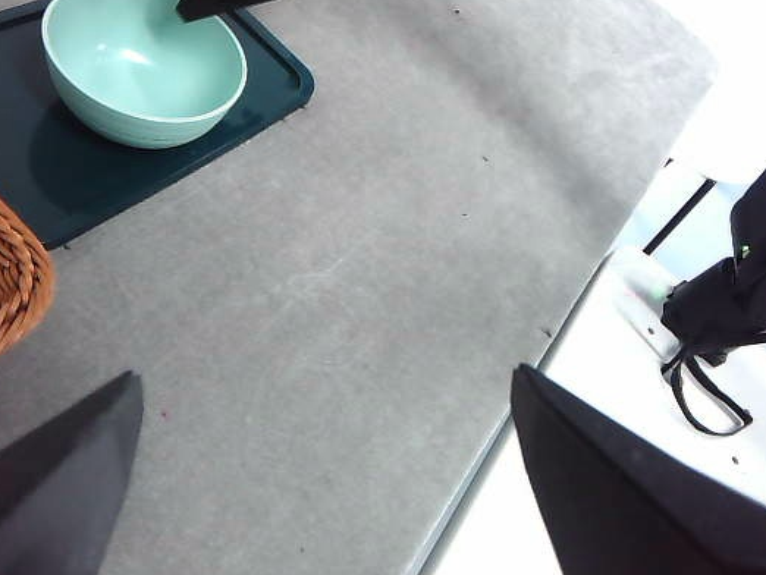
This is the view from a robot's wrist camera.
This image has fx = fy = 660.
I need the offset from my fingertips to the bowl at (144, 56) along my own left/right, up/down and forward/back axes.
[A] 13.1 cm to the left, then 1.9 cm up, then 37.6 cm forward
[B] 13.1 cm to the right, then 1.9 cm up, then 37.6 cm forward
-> [A] 13.1 cm to the left, then 1.9 cm up, then 37.6 cm forward
